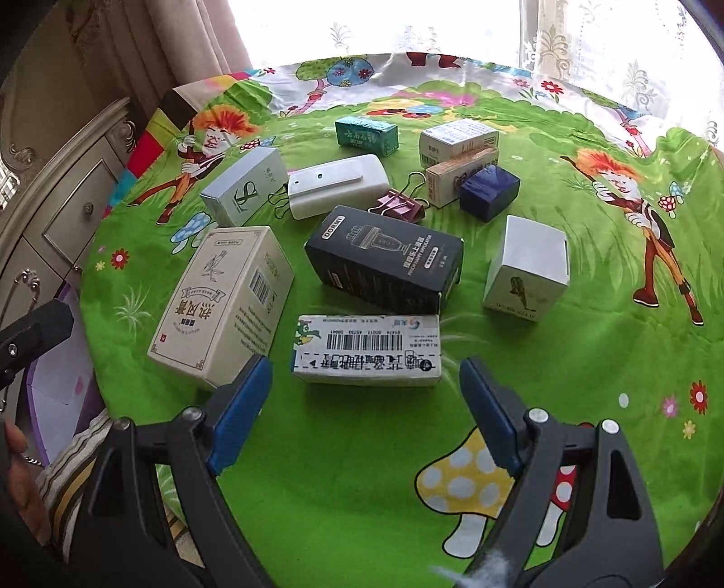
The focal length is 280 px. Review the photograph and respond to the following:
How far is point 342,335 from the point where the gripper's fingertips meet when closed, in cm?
1.7

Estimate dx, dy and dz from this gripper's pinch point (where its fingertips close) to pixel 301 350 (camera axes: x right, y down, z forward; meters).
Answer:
(-0.034, -0.002, 0.005)

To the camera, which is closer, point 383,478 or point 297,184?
point 383,478

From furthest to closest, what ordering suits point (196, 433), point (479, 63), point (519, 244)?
point (479, 63) → point (519, 244) → point (196, 433)

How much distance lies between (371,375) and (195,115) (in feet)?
1.646

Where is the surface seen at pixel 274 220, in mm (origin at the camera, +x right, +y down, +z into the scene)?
(-82, -55, 238)

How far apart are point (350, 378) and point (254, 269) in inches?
3.07

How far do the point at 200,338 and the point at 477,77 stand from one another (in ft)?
1.793

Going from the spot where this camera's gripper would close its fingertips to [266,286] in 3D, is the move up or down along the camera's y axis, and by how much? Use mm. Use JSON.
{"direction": "up", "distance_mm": 33}

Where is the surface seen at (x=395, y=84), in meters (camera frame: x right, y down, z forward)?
(0.055, -0.369, 0.427)

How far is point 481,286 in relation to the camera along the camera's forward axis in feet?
0.554

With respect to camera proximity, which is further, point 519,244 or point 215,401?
point 519,244

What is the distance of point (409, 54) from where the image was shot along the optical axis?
40.6cm

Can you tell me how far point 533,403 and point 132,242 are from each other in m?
0.431

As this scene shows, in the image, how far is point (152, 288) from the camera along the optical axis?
8.56 inches

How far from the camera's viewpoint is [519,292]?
0.134 m

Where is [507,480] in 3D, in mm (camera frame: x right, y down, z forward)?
(71, 101, 101)

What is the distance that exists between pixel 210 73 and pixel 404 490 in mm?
661

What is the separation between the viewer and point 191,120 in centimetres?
35.1

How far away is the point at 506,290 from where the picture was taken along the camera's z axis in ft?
0.453

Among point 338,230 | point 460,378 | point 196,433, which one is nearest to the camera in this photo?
point 196,433

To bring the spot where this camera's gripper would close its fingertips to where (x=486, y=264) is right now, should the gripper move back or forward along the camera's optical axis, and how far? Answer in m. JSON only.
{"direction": "forward", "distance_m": 0.049}

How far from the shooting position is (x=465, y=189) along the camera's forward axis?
0.194m

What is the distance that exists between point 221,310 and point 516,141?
349mm

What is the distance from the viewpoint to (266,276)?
158mm

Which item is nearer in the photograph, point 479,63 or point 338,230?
point 338,230

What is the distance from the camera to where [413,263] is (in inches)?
5.47
